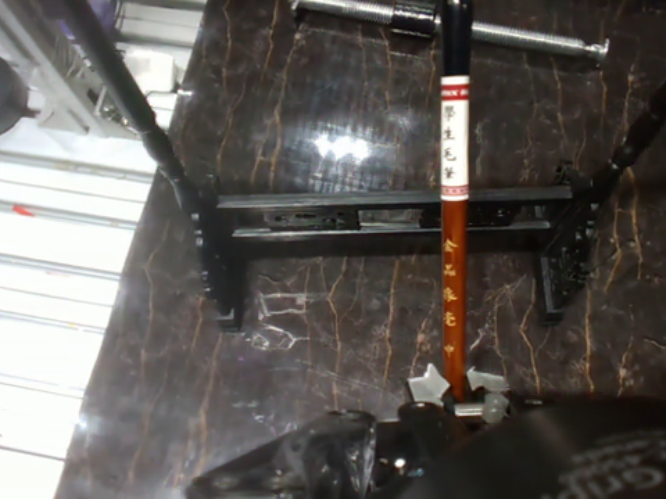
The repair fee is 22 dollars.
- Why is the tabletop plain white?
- The tabletop isn't plain white; it's dark with brownish veins.
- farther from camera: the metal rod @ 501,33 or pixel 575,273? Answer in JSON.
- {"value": "metal rod @ 501,33"}
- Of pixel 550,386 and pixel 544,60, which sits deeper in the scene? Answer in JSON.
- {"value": "pixel 544,60"}
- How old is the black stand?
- The photo can't show its age.
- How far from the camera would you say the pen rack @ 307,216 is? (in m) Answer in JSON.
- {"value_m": 0.402}
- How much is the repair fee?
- 22 dollars.
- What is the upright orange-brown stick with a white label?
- It's a Chinese-style writing brush.
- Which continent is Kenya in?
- Kenya is in Africa.
